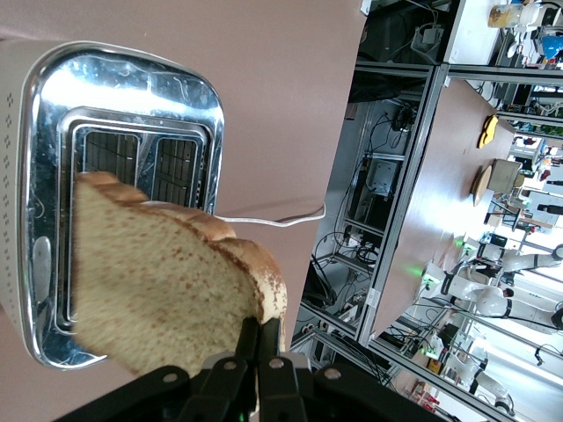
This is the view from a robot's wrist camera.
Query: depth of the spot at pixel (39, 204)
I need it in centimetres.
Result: 21.0
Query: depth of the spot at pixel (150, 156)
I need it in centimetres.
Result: 25.8
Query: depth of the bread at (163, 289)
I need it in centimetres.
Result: 18.0
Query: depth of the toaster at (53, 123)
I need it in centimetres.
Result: 20.2
